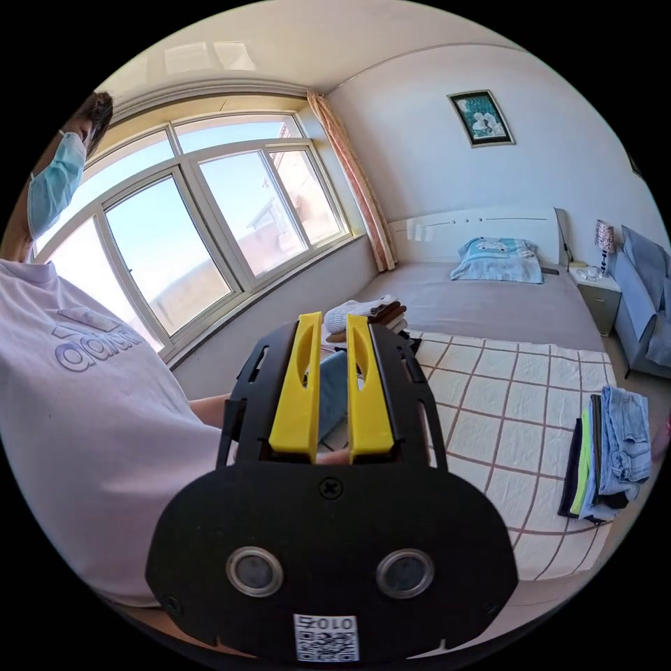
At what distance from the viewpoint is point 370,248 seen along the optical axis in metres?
2.630

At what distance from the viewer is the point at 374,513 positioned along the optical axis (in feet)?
0.129

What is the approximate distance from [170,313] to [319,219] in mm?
2096

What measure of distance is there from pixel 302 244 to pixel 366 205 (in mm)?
1001

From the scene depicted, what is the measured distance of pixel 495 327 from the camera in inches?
42.85

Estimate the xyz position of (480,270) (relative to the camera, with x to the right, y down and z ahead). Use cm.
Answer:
(150.7, -76.5, 164.5)

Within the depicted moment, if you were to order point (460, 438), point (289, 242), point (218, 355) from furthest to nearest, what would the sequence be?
1. point (289, 242)
2. point (218, 355)
3. point (460, 438)

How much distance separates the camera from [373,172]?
209.0 centimetres

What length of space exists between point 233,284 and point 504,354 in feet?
7.301

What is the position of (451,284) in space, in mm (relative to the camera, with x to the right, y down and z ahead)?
(1205, -625, 1793)

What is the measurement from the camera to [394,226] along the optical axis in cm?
249.3

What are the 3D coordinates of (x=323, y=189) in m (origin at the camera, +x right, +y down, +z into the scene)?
(-0.184, -2.156, 2.242)

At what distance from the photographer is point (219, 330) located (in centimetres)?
143.5

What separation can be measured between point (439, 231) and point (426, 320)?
61.82 inches

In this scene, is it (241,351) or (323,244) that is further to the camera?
(323,244)

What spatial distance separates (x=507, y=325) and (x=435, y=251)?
1720 mm

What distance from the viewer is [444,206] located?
6.189 feet

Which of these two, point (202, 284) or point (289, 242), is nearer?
point (202, 284)

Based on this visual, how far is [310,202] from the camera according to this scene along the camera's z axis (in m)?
2.168

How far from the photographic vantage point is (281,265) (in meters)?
1.987

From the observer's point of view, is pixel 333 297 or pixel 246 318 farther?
pixel 333 297

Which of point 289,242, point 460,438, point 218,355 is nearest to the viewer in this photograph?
point 460,438

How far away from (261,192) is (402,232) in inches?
77.15
